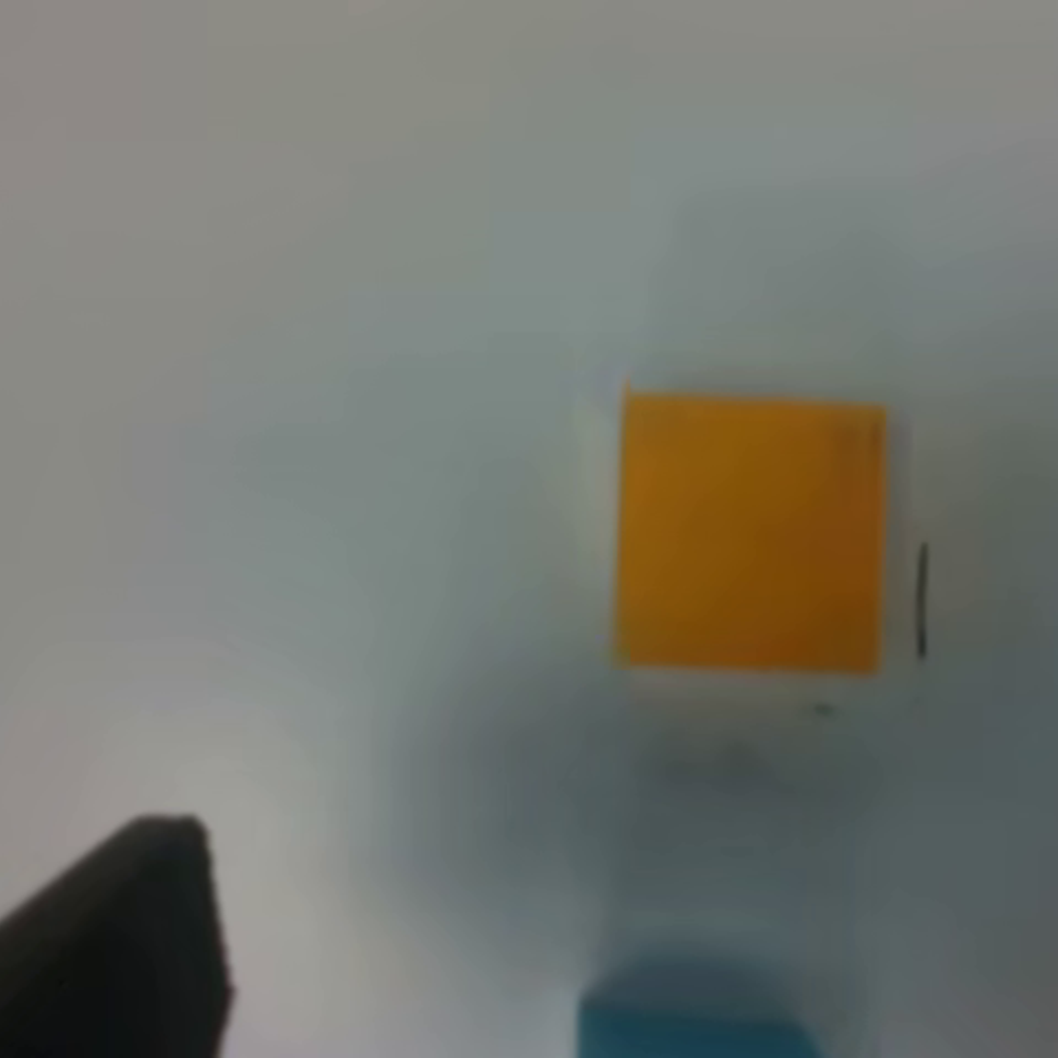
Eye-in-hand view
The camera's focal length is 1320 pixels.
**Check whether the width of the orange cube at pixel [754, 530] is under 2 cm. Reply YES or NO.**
NO

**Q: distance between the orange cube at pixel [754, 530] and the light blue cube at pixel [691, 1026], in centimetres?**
8.7 cm

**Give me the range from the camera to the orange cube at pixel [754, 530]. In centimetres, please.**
19.2 cm

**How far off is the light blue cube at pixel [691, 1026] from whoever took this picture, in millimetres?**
221 mm

